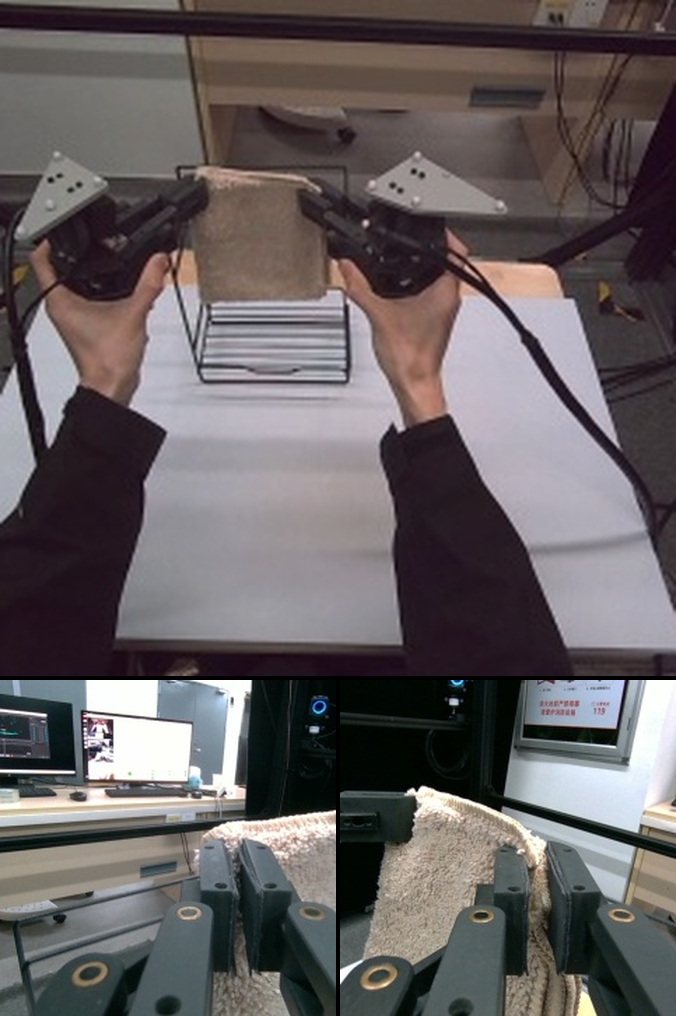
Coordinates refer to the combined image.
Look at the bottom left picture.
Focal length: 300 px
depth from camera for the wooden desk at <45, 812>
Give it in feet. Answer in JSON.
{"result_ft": 4.1}

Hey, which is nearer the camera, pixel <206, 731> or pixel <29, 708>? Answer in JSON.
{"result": "pixel <29, 708>"}

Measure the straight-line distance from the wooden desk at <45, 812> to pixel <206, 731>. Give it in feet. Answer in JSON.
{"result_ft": 11.5}

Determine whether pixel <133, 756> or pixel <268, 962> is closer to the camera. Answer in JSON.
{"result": "pixel <268, 962>"}

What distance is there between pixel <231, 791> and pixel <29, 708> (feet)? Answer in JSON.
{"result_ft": 3.8}

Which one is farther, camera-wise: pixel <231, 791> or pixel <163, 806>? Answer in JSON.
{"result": "pixel <231, 791>"}

